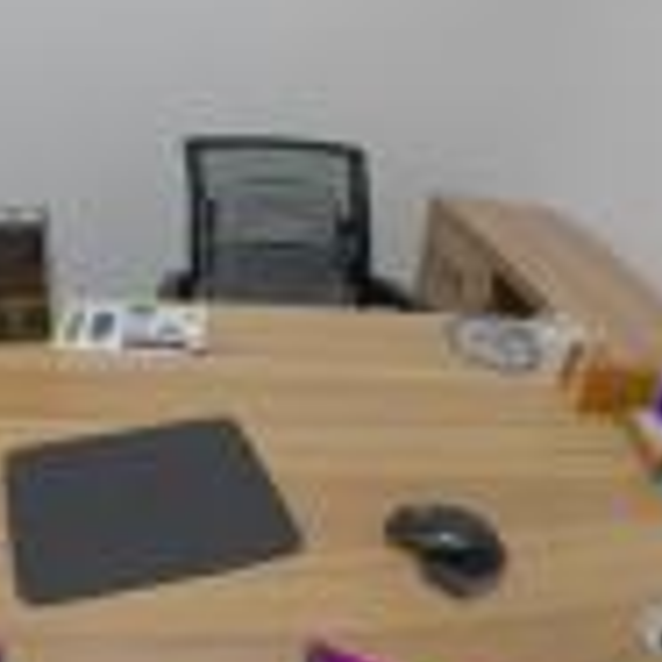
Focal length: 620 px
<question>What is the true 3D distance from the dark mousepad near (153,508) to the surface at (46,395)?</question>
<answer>approximately 0.231 meters</answer>
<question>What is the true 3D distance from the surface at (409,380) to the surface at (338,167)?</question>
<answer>approximately 0.766 meters</answer>
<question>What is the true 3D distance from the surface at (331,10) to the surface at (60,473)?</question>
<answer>approximately 1.685 meters</answer>
